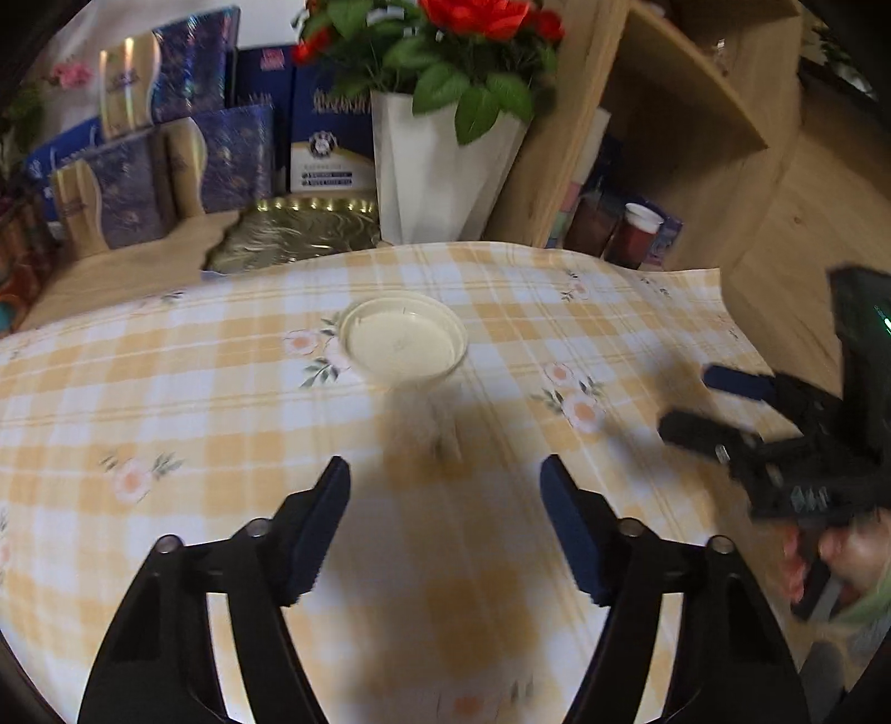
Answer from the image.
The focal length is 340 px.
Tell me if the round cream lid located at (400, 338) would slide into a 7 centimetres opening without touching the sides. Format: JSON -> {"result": false}
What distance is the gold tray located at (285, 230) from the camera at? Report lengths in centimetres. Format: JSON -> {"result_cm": 38.1}
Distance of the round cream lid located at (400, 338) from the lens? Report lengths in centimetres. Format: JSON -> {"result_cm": 25.0}
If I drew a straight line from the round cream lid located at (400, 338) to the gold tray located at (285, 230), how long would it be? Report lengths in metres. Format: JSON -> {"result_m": 0.266}
